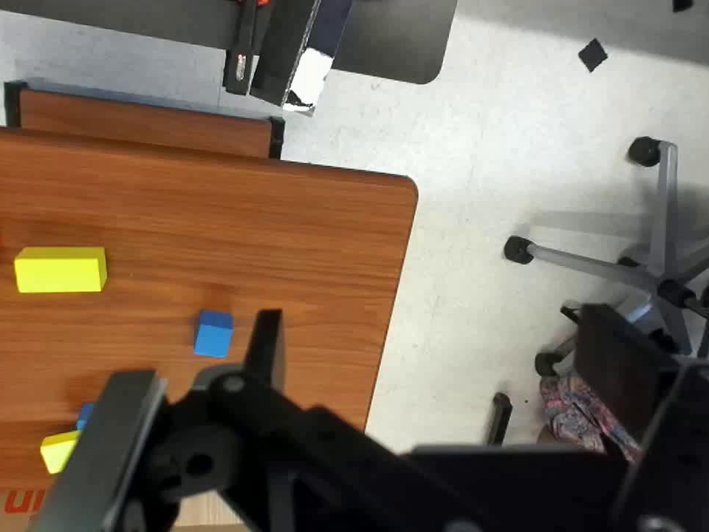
Can you see whether pixel <510, 281> or pixel <235, 111> is farther from the camera? Pixel <510, 281>.
Estimate the extra distance from the camera to pixel <500, 24> compared with pixel <170, 493>. Give it in centimetres. 103.2 cm.
If you measured from the camera, how much farther would pixel <534, 111> be than pixel <151, 244> in centimetres? 77.6 cm.
Range to pixel <209, 56> in centimetres? 104.6 cm.
Estimate the real-world distance between pixel <151, 244> and pixel <510, 281>. Give it in centimetres. 109.9 cm.
Find the distance between pixel <500, 24> and pixel <170, 493>. Give it in centimetres. 121.5 cm.
